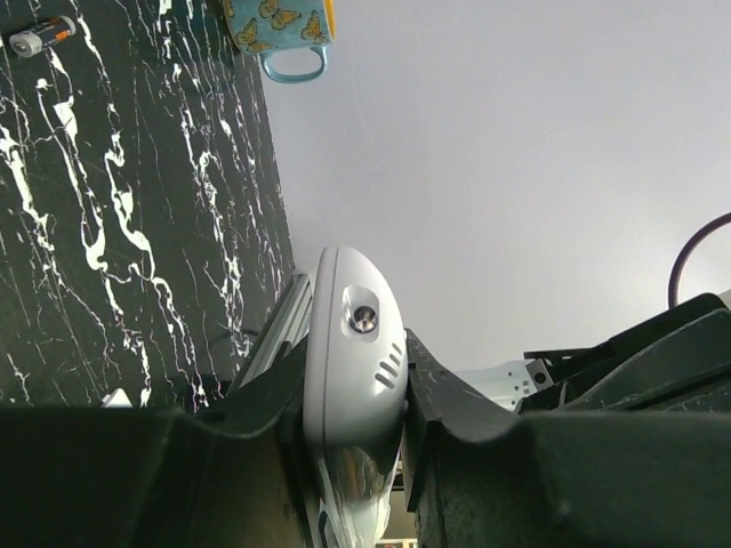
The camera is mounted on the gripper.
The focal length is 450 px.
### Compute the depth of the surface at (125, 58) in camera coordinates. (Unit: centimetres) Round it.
That's 30cm.

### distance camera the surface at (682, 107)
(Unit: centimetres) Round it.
I'd say 67cm.

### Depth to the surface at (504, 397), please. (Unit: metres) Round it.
Its depth is about 0.53m.

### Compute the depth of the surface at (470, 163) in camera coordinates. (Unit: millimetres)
It's roughly 722mm from the lens.

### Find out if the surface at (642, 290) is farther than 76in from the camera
no

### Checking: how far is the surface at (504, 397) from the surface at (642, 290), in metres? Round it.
About 0.44m.

